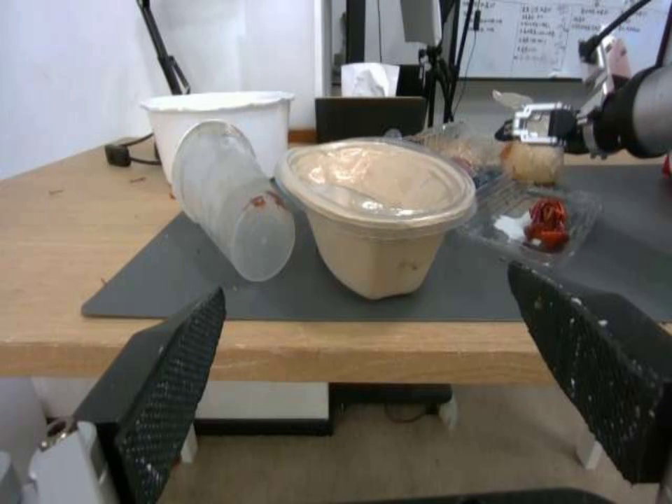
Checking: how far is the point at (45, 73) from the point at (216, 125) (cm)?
around 74.2 cm
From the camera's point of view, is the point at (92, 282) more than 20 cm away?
yes
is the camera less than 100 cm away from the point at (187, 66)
yes
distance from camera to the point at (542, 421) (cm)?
around 120.0 cm
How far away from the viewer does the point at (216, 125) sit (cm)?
around 35.8 cm
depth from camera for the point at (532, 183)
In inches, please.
around 19.8 in
